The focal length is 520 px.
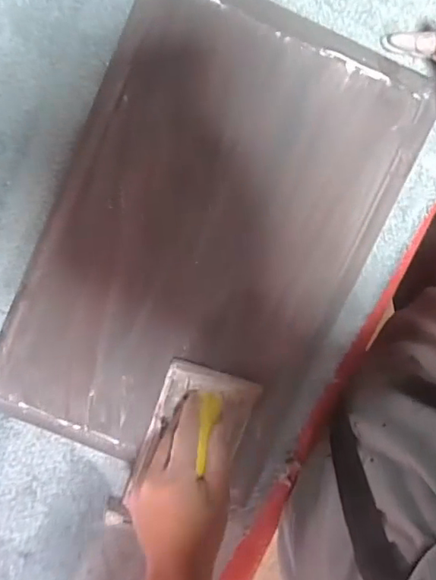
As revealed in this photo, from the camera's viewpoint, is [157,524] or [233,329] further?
[233,329]

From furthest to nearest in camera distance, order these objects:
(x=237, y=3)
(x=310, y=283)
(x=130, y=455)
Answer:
(x=130, y=455), (x=310, y=283), (x=237, y=3)

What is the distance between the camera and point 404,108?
0.47m

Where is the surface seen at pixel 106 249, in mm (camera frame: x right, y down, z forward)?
(-108, -43, 518)

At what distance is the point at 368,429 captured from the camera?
1.616 feet

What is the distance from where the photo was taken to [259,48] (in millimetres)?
458

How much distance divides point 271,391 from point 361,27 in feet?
1.25

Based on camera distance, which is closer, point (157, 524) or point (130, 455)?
point (157, 524)

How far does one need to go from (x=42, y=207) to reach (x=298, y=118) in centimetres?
26.9

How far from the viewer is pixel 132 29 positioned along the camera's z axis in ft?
1.52

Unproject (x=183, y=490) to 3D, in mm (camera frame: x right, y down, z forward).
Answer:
(-28, 172, 493)

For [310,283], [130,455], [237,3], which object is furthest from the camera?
[130,455]

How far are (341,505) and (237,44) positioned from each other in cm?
42.2

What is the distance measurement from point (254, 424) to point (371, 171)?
295 mm

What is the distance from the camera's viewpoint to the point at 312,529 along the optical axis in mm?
498

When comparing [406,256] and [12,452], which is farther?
[12,452]

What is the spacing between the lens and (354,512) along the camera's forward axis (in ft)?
1.46

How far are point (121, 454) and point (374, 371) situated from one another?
285 millimetres

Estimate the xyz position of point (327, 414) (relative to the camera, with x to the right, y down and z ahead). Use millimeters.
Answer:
(121, 132, 583)

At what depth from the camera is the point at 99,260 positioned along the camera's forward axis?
0.52 meters

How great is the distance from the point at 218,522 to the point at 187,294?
0.21 m

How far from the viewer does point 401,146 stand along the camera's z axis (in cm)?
48.2

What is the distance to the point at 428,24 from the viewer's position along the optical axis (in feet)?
1.50
